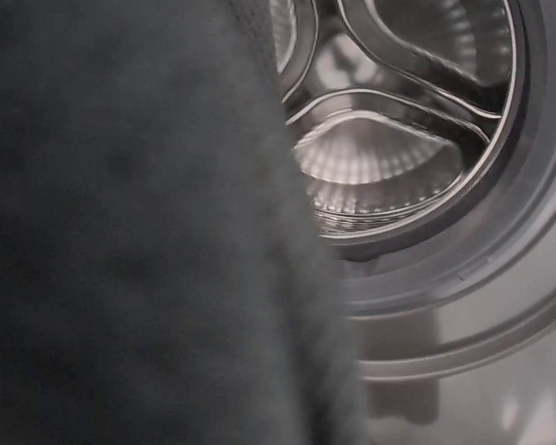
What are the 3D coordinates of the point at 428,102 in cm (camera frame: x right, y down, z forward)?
(20.6, -15.2, 38.8)

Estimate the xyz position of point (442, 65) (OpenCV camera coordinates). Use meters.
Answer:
(0.223, -0.194, 0.363)

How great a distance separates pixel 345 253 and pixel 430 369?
109 mm

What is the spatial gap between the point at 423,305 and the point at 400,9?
361mm

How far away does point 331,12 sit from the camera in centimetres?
36.3

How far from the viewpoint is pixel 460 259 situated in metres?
0.172

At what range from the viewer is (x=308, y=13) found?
375 mm

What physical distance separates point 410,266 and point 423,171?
11.73 inches

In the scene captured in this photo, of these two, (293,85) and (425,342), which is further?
(293,85)

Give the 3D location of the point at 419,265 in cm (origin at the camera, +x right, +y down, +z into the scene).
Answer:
(8.7, 2.6, 18.7)

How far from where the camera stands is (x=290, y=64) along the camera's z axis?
0.415 meters

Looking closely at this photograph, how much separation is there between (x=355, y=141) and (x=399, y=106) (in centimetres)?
8.1

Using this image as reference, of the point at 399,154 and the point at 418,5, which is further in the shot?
the point at 399,154

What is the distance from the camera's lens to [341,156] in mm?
475

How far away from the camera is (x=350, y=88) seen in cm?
41.0

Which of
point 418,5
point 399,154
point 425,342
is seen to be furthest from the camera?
point 399,154

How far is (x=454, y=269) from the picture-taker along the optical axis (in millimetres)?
176

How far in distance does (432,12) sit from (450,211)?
29.9cm

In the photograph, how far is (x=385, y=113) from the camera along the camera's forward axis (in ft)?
1.363

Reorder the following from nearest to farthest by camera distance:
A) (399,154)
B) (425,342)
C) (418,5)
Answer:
(425,342)
(418,5)
(399,154)

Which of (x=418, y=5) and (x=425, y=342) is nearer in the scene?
(x=425, y=342)

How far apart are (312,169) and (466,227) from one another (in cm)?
34.2

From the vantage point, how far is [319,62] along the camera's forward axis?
40.2 centimetres
